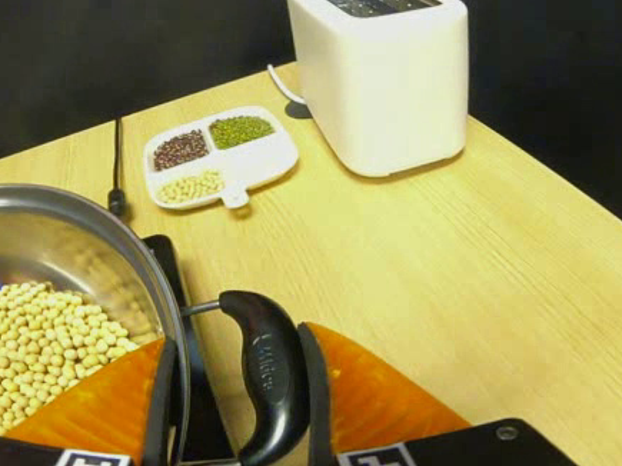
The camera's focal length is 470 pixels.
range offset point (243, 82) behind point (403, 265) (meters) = 0.271
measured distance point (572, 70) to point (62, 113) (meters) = 0.873
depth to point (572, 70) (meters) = 0.664
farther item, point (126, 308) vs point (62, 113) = point (62, 113)
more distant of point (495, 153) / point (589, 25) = point (589, 25)
